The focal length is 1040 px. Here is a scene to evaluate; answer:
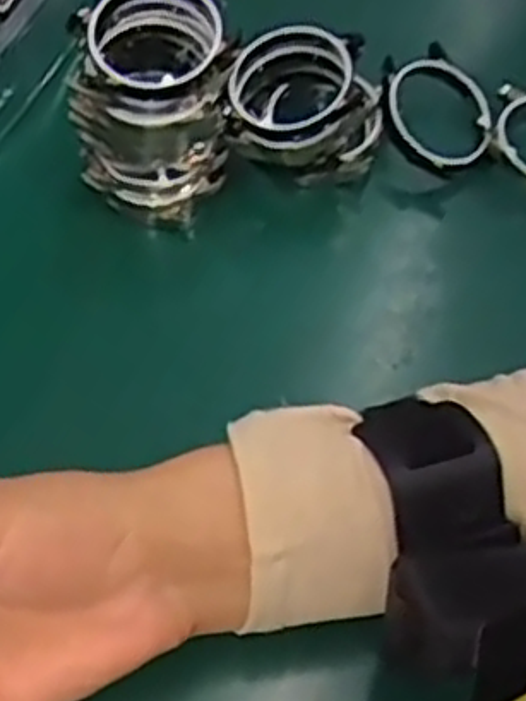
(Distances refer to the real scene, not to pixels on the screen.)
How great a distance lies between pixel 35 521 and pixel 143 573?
0.114 ft

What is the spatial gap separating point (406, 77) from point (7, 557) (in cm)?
26.2

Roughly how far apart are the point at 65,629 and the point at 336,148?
21.3cm

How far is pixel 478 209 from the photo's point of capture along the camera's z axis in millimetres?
429

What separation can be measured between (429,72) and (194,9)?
106 millimetres

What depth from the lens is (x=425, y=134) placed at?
0.423 meters

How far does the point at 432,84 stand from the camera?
0.437 m

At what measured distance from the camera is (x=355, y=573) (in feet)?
0.975

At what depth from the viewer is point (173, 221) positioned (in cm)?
42.1

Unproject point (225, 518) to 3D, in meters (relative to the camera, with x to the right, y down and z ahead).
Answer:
(-0.011, 0.047, 0.288)

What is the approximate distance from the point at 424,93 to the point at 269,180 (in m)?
0.069

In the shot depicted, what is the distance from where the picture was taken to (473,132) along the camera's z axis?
434 millimetres

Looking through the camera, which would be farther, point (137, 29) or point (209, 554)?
point (137, 29)

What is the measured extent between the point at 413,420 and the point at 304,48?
0.542 ft

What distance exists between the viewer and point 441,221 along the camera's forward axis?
43.2 centimetres

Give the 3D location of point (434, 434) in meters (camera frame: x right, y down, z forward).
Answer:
(0.051, 0.026, 0.309)

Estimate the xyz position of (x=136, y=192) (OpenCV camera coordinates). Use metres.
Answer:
(-0.049, -0.059, 0.412)

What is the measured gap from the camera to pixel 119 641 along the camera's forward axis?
0.918ft

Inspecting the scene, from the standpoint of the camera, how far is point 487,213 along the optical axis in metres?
0.429
